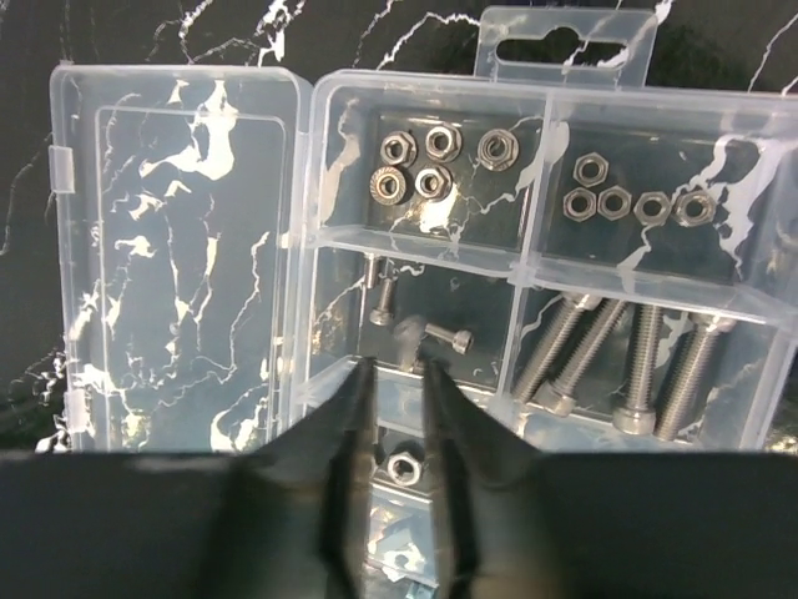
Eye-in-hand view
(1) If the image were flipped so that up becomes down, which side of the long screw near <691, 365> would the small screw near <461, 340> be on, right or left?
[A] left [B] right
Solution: [A] left
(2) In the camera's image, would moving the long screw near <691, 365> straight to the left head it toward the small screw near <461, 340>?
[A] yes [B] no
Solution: [A] yes
